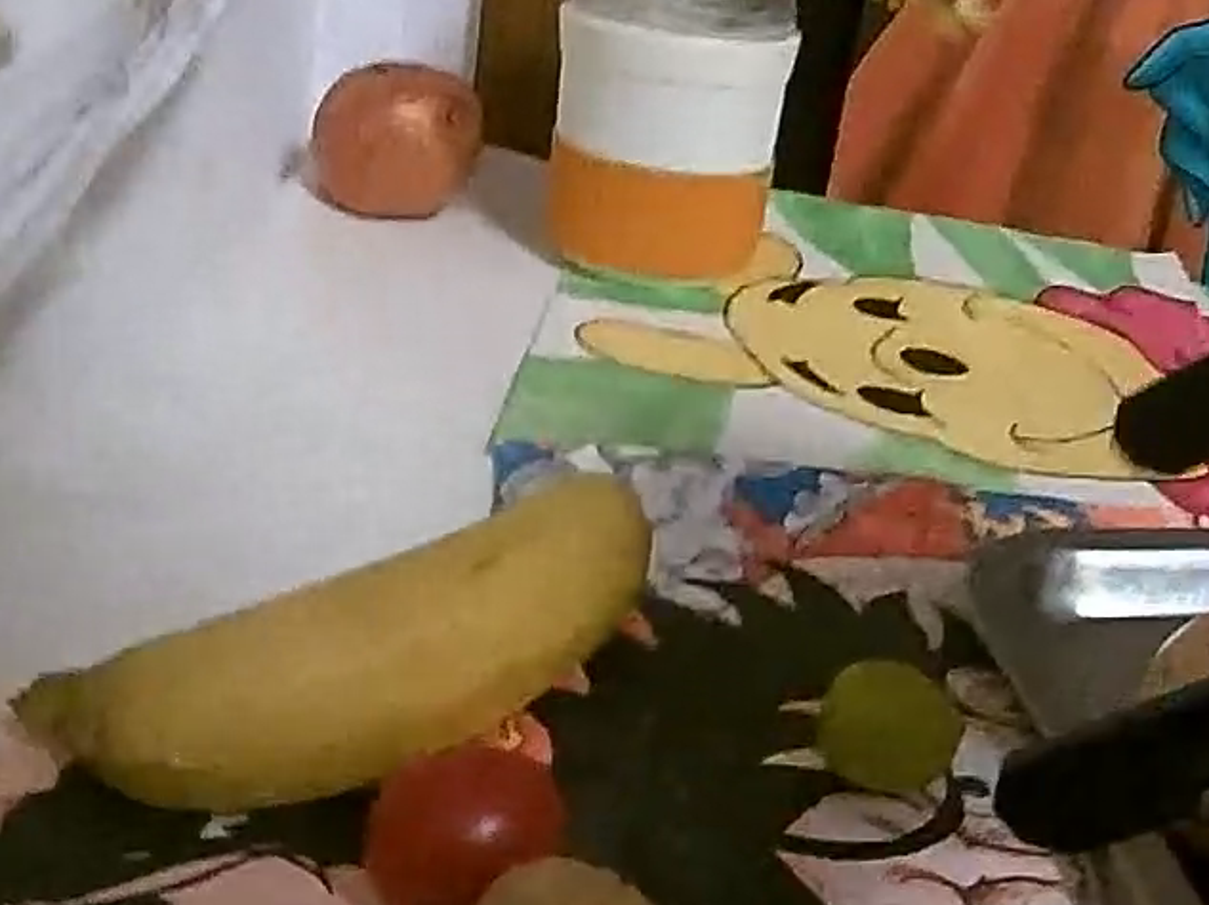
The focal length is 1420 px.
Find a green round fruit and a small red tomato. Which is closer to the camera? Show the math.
Green round fruit: at (891, 724), depth ≈ 25.6 cm
Small red tomato: at (458, 820), depth ≈ 20.8 cm
Comparison: 20.8 < 25.6
Answer: small red tomato
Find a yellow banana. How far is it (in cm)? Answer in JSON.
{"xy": [319, 690], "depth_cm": 22.8}
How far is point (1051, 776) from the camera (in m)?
0.184
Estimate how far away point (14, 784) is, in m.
0.231
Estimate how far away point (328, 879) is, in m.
0.224
